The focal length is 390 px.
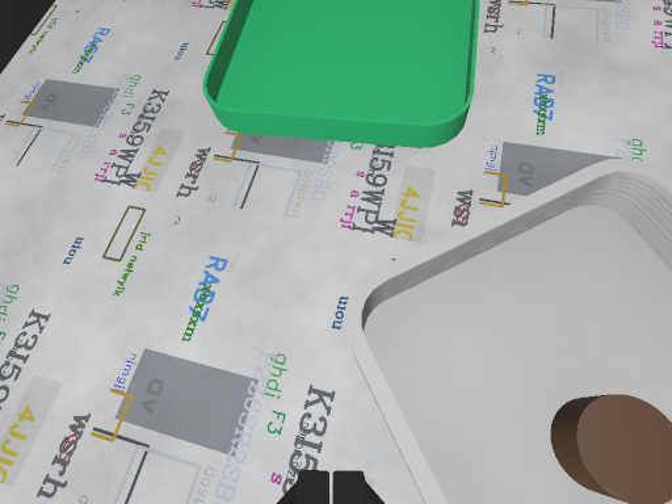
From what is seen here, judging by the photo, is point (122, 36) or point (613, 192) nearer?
point (613, 192)

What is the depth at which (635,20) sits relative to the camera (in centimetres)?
25.5

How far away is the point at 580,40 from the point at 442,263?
191 millimetres

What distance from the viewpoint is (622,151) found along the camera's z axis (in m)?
0.219

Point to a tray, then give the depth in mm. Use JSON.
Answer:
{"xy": [521, 332], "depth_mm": 184}

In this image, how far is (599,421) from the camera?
0.477ft

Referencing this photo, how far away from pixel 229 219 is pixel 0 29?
37.4 cm

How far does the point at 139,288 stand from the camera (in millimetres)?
215

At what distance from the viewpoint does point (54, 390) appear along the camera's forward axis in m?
0.198

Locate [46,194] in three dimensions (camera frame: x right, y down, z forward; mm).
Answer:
(-182, -36, 247)

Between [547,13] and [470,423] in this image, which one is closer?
[470,423]

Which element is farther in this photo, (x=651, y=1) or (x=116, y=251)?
(x=651, y=1)

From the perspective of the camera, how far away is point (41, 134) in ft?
0.878

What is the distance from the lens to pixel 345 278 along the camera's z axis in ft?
0.675

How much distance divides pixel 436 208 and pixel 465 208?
0.051 ft

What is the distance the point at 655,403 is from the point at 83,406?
0.262 metres

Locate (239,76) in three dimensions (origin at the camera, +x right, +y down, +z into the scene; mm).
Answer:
(-65, -119, 266)

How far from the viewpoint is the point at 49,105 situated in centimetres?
27.8

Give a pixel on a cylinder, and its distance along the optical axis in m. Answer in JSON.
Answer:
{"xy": [616, 448], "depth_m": 0.142}
